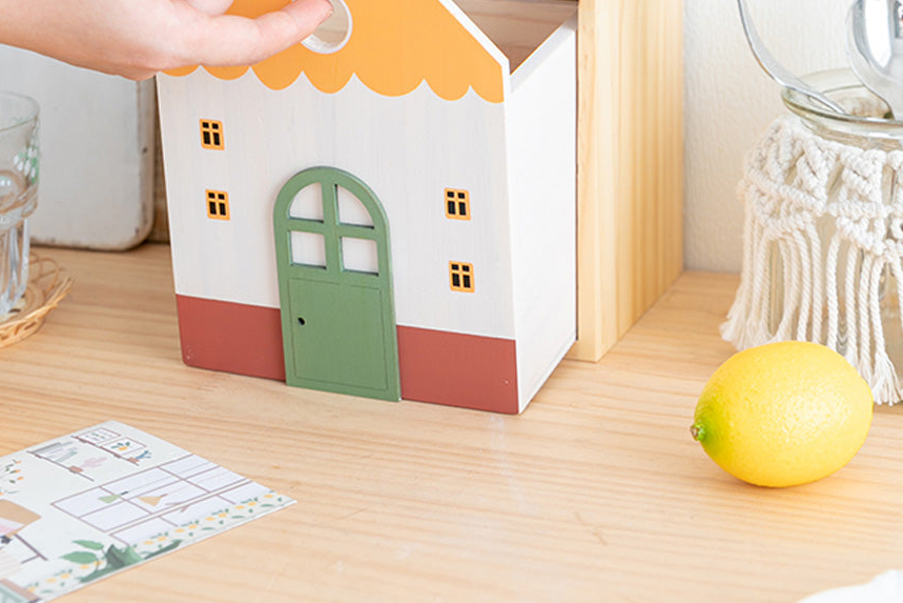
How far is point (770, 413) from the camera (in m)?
1.03
